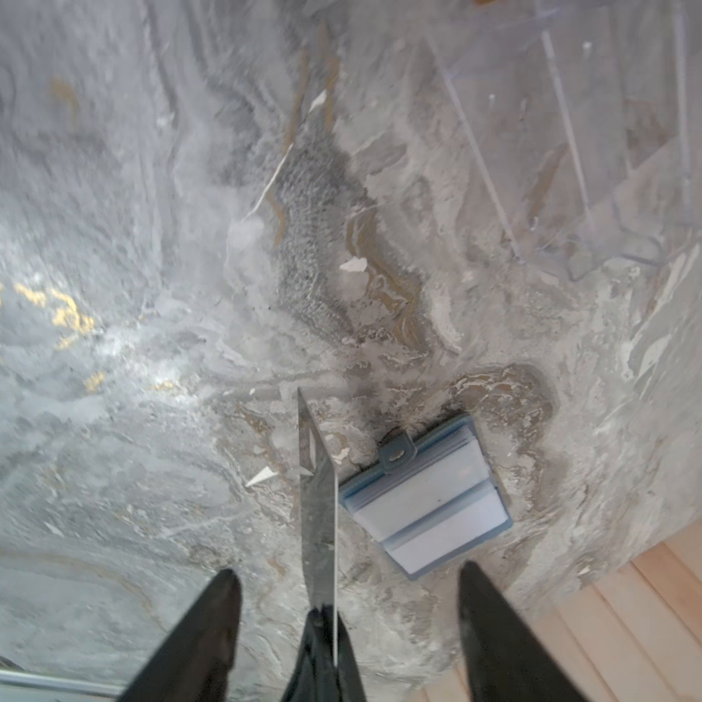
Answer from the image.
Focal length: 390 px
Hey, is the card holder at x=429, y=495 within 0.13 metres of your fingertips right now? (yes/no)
No
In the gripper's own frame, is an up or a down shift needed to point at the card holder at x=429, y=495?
Down
